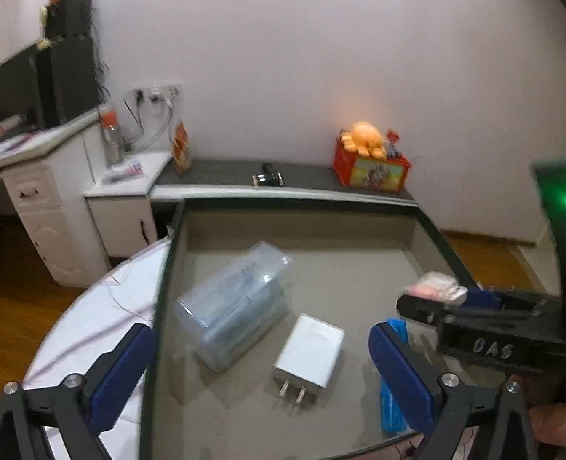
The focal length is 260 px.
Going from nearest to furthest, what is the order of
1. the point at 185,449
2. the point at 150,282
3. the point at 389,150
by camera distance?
the point at 185,449 → the point at 150,282 → the point at 389,150

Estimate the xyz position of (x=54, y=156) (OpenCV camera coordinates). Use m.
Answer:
(-0.771, -0.277, 0.608)

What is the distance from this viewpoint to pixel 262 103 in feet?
3.543

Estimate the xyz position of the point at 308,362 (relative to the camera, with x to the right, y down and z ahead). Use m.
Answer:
(0.019, 0.090, 0.161)

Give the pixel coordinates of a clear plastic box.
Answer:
[236, 301]

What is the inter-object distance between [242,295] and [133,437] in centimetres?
13.3

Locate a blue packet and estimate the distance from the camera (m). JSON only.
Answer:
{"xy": [392, 411], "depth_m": 0.139}

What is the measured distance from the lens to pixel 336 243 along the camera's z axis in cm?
30.0

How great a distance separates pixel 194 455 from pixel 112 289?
17.3cm

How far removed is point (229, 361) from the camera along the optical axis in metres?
0.166

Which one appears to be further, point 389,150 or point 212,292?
point 389,150

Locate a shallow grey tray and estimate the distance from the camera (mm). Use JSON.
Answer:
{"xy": [350, 225], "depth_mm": 297}

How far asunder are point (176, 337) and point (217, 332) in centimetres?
5.0

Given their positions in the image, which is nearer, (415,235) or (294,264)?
(294,264)

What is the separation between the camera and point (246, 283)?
16.6cm

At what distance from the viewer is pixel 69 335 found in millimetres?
158

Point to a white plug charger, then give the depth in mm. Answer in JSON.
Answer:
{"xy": [310, 356], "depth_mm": 165}

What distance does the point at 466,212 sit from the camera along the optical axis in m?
1.572

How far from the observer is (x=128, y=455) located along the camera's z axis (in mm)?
100

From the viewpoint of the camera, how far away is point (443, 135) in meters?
1.218

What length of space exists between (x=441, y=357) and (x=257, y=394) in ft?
0.573
